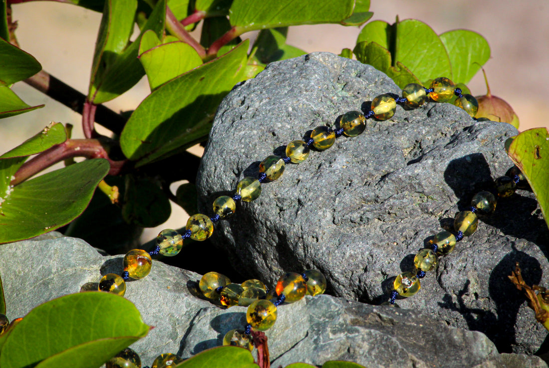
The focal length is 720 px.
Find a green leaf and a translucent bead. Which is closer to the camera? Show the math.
Green leaf: at (181, 109), depth ≈ 27.6 cm
Translucent bead: at (291, 286), depth ≈ 22.4 cm
Compare the depths: 22.4 < 27.6
Closer to the camera: translucent bead
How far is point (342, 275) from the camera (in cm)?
23.8
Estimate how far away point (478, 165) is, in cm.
24.6
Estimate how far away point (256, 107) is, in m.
0.262
